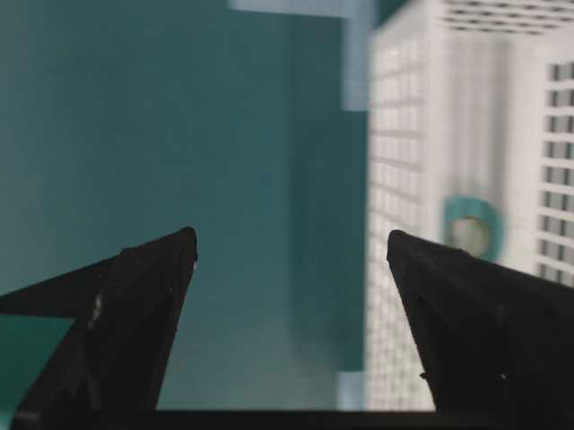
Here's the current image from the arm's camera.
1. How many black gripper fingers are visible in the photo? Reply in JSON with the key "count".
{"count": 2}
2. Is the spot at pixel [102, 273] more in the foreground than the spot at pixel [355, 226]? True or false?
True.
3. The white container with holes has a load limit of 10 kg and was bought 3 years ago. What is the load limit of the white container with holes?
10 kg
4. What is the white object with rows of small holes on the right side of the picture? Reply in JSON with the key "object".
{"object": "basket"}
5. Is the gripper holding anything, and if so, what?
The gripper isn't holding anything.
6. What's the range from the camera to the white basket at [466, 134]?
Somewhere near 37.5 cm.
